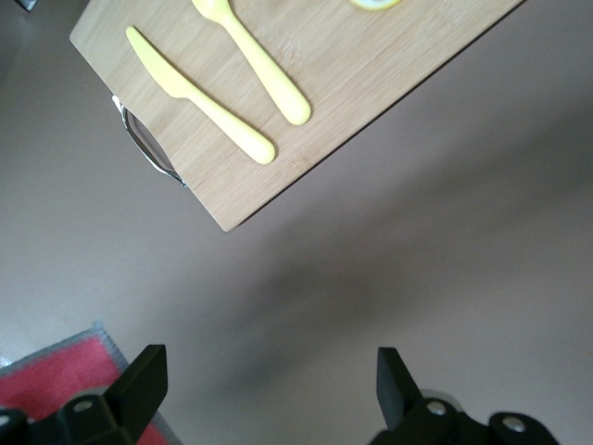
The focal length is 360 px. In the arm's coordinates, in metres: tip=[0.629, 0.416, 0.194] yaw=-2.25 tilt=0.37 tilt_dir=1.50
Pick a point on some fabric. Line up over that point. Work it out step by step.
Fabric: pixel (40, 382)
Where the gripper would land: (346, 225)
Offset right in the picture ≈ -0.096 m
Offset up in the picture ≈ -0.007 m
Picture right, in the arm's axes = (cos(yaw), sin(yaw)) = (cos(-2.25), sin(-2.25)) = (-0.628, -0.778)
Picture up, in the arm's axes = (-sin(yaw), cos(yaw)) = (0.778, -0.628)
Move = offset right · picture right + offset up · picture up = -0.096 · (-0.628, -0.778) + (-0.007) · (0.778, -0.628) = (0.055, 0.079) m
Goal = tip + move = (0.629, 0.416) + (0.055, 0.079) = (0.684, 0.495) m
Distance to move = √(0.055² + 0.079²) = 0.096 m
Lined up before moving (within 0.02 m)? 0.096 ≥ 0.02, so no
